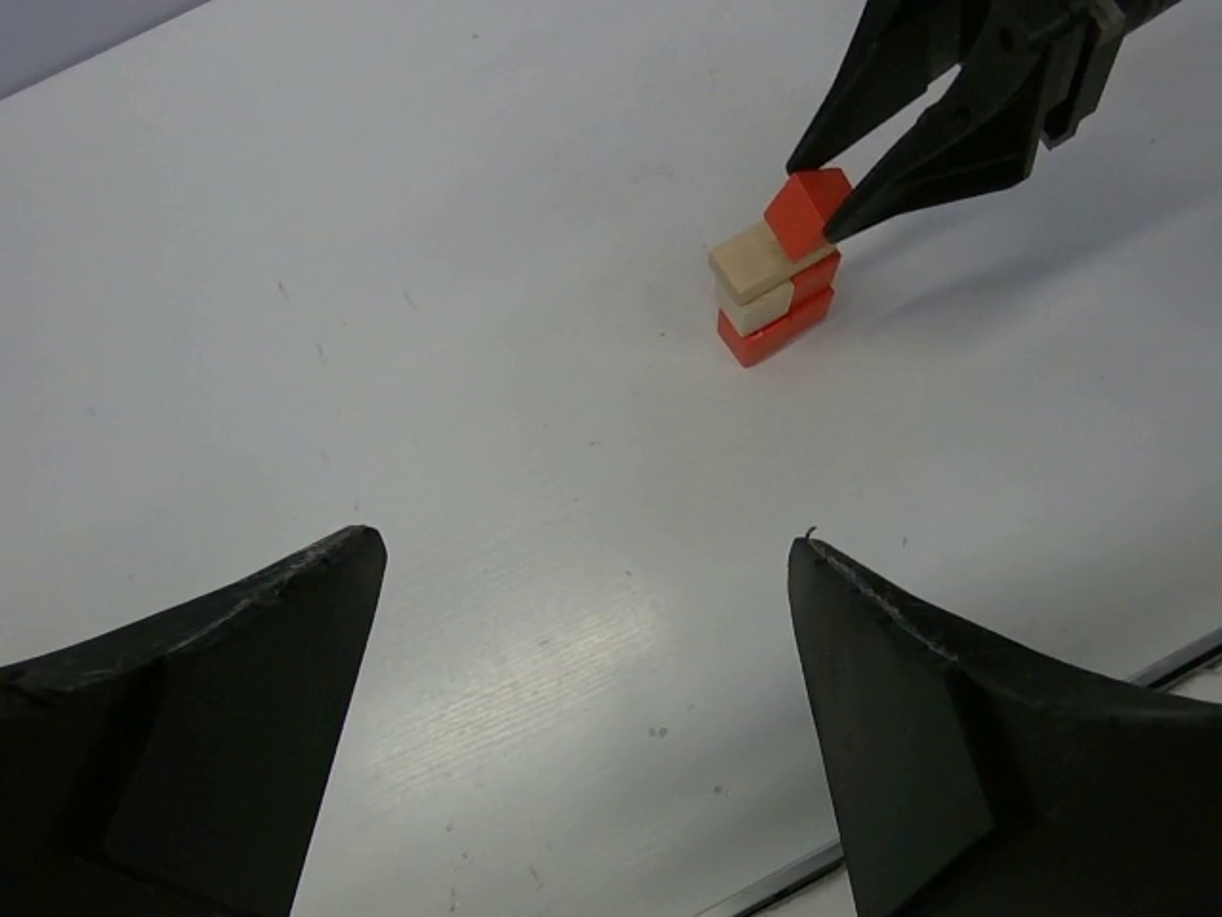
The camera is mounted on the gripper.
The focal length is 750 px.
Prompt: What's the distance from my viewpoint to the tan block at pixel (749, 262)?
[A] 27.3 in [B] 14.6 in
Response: B

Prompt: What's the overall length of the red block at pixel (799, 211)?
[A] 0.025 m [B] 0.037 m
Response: B

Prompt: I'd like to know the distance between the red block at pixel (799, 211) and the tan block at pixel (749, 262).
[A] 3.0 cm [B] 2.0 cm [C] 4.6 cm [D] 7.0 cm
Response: C

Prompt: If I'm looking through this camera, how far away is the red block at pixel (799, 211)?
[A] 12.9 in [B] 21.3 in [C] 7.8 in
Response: A

